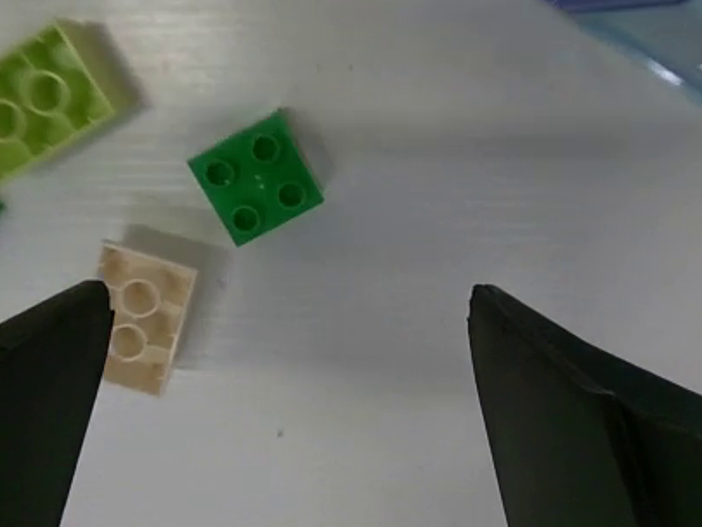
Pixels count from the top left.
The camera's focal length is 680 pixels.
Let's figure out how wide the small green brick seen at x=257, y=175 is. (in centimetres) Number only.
3

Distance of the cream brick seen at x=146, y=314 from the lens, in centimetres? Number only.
22

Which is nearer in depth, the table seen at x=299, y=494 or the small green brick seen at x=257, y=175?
small green brick

